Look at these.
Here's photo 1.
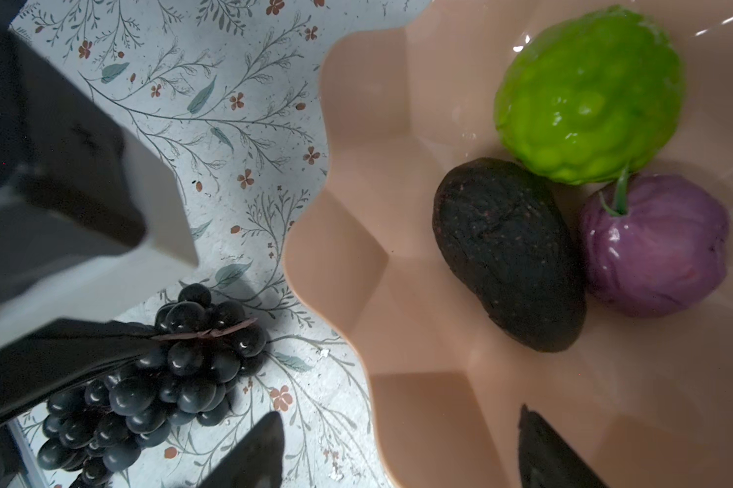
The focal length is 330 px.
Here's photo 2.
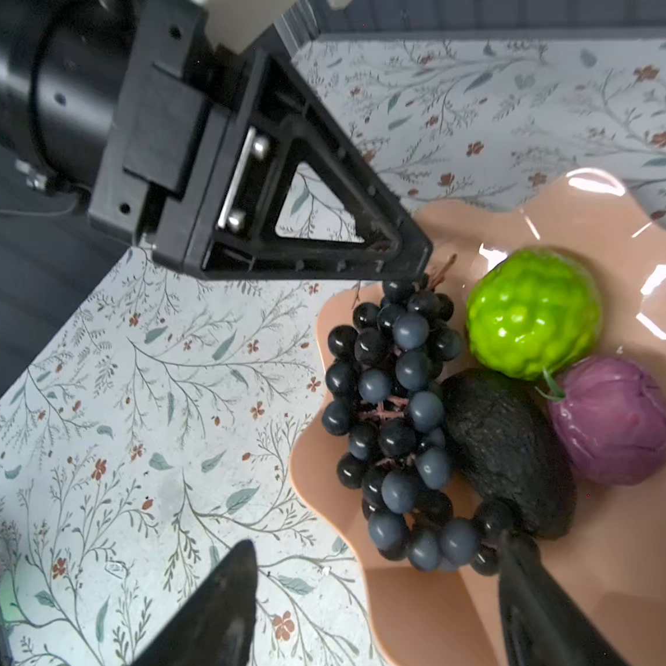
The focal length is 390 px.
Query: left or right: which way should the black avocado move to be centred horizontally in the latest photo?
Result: left
